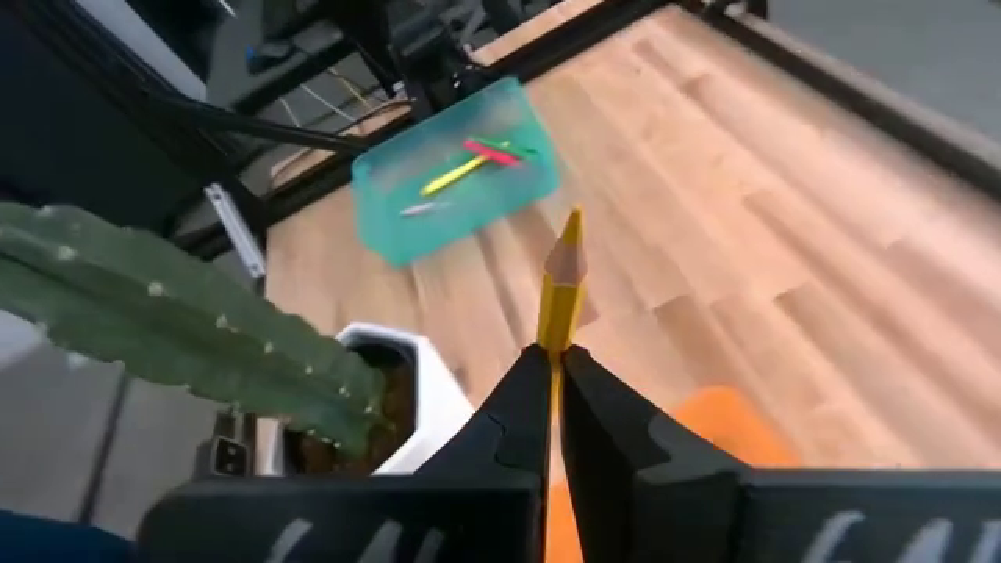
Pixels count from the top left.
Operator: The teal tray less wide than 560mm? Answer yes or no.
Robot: yes
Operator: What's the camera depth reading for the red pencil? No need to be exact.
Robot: 707mm
